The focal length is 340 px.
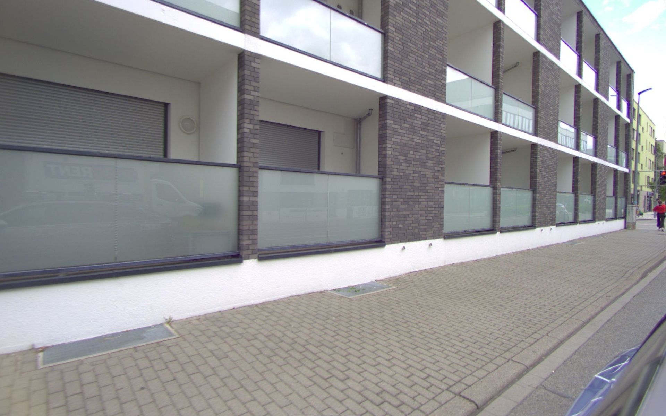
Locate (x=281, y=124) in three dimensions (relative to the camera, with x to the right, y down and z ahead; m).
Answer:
(-0.97, -1.58, 7.12)

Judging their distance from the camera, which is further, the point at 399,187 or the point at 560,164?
the point at 560,164

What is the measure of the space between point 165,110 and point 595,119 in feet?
63.9

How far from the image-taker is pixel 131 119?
17.6 feet

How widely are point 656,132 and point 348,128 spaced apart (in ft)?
261

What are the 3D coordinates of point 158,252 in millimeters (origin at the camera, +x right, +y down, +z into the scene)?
(-1958, 539, 3966)

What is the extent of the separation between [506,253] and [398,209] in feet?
14.9

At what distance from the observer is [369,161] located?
26.2ft

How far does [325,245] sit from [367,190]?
1.28 metres

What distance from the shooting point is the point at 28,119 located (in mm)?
4589

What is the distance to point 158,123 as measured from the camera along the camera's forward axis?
560 cm

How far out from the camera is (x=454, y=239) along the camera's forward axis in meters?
7.96

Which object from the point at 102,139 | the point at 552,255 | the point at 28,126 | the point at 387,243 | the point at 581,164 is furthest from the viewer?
the point at 581,164

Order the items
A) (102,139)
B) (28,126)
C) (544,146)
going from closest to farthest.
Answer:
(28,126), (102,139), (544,146)

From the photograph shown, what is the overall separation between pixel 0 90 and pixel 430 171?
276 inches

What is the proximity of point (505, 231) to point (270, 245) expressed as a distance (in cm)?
755

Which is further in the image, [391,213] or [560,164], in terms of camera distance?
[560,164]

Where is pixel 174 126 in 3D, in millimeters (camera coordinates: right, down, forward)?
(-2530, -1228, 5652)

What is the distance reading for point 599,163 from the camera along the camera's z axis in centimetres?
1607

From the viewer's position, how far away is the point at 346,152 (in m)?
8.07

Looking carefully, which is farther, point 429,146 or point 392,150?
point 429,146

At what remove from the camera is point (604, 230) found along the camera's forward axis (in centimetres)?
1667

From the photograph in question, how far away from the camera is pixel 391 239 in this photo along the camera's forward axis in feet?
21.3
